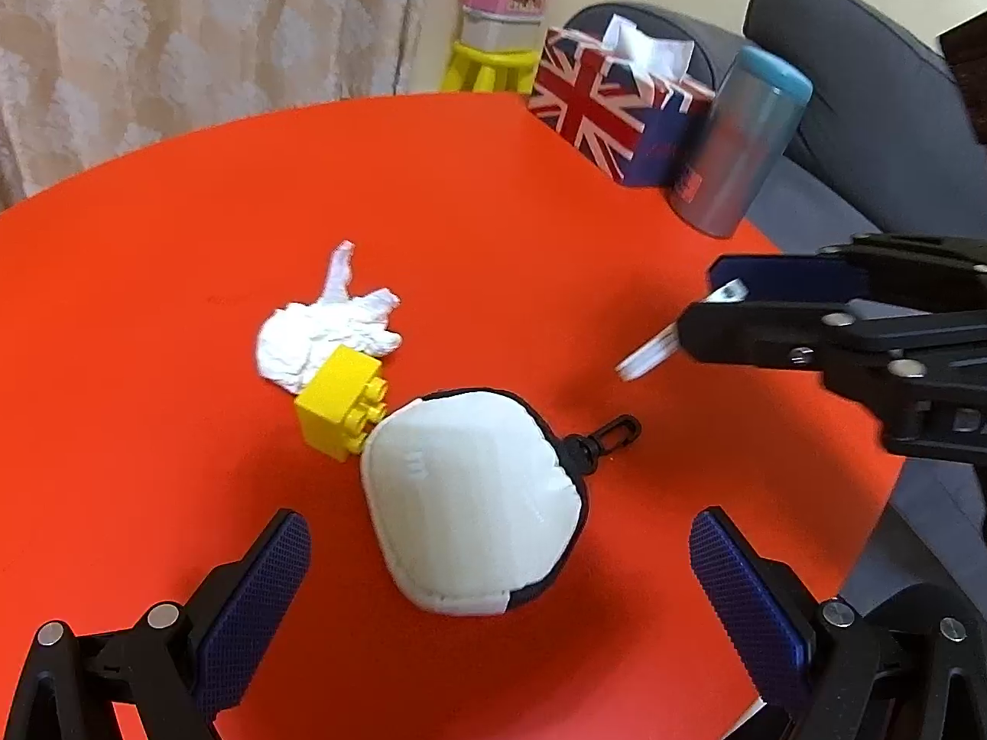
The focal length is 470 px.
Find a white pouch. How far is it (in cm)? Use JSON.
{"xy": [476, 494], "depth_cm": 16.3}
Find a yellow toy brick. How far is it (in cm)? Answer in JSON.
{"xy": [340, 401], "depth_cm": 15.7}
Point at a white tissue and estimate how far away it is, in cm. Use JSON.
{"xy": [297, 335], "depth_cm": 16.9}
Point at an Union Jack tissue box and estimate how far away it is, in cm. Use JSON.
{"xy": [629, 121], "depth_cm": 32.1}
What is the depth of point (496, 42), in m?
1.123
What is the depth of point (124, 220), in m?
0.228
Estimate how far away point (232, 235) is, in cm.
23.7
